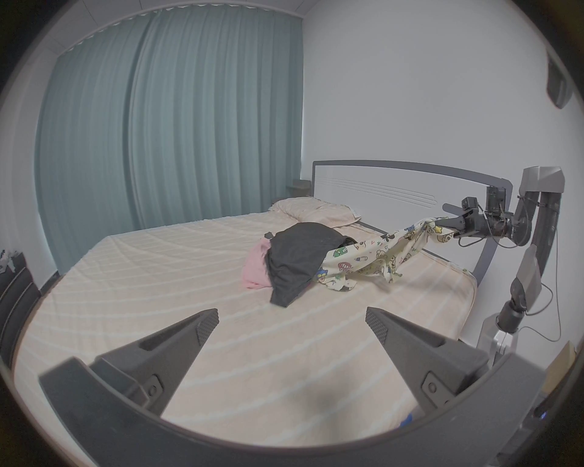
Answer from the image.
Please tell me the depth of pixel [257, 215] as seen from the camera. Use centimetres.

128.1 cm

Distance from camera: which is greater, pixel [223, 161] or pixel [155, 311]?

pixel [223, 161]

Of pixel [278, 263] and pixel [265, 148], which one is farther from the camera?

pixel [265, 148]

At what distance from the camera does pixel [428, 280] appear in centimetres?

49.9 cm

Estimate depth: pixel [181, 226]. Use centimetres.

103.9 cm

